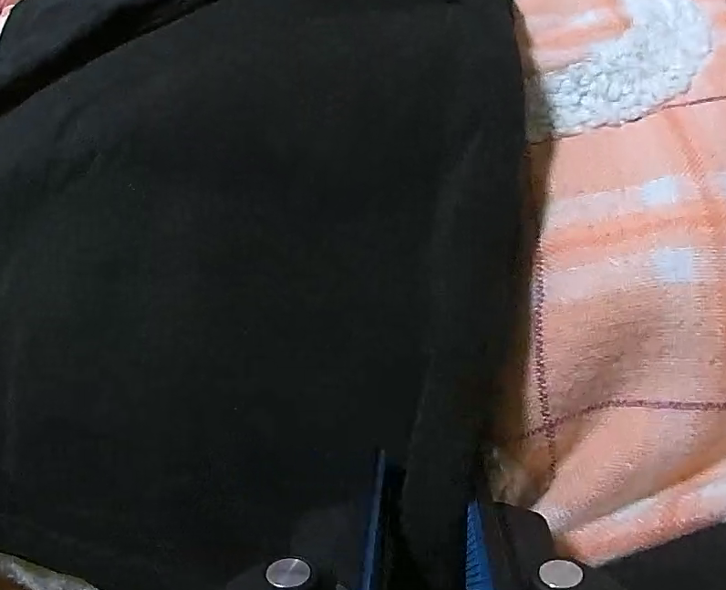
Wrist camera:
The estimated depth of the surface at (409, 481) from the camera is 100 millimeters.
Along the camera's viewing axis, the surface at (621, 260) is 108 millimeters out.
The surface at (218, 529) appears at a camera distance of 129 millimeters.
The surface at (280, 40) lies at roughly 182 millimeters from the camera.
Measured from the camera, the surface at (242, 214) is 155 millimeters away.
